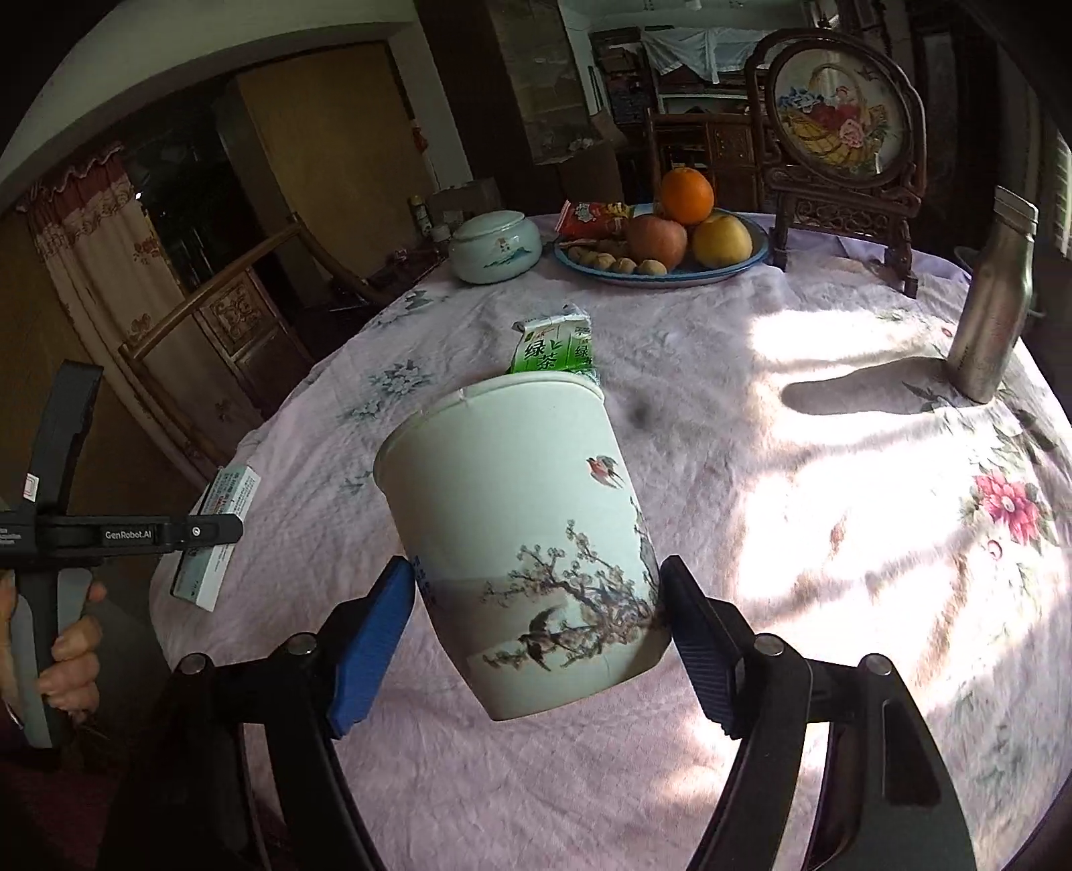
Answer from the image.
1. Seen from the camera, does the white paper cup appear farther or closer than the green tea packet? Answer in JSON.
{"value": "closer"}
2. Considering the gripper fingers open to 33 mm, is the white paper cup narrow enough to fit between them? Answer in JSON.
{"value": false}
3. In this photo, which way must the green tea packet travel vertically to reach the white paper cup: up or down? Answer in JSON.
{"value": "down"}
